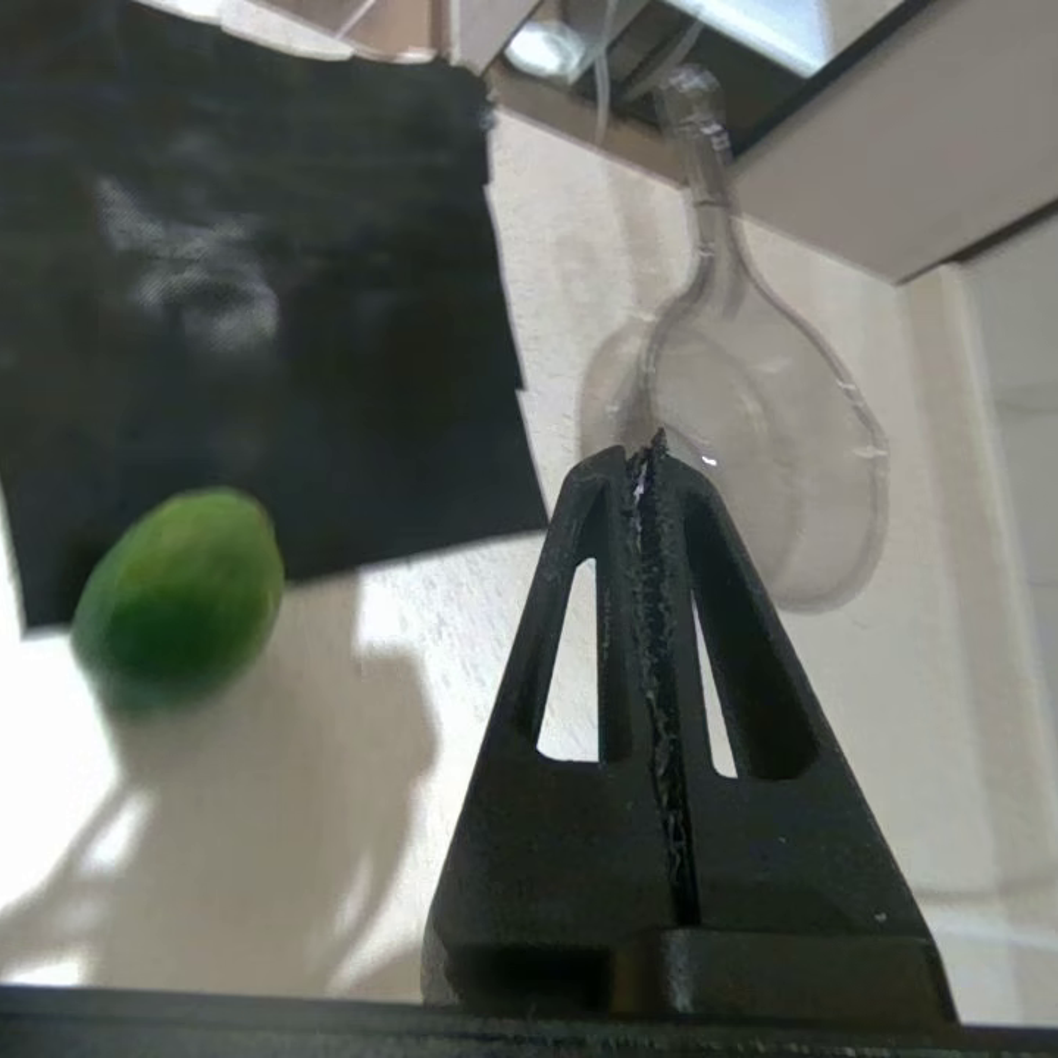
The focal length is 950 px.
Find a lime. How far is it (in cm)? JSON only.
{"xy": [181, 595], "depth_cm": 31.6}
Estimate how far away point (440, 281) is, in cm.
50.6
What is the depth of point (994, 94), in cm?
76.1
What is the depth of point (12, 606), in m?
0.350
